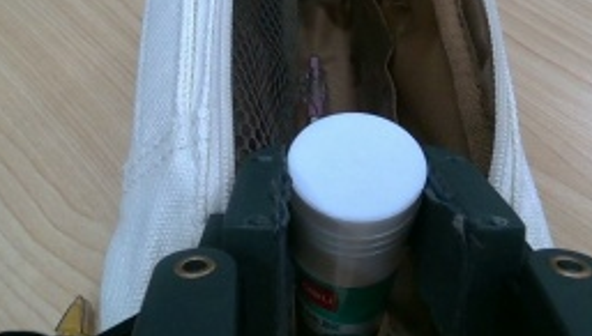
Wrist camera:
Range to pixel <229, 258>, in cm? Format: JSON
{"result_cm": 7.2}
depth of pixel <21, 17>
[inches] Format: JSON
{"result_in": 10.8}
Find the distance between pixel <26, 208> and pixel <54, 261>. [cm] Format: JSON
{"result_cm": 2.9}
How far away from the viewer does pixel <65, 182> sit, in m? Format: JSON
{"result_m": 0.218}
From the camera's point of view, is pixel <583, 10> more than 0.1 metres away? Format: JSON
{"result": true}
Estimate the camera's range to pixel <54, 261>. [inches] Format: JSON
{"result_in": 7.9}
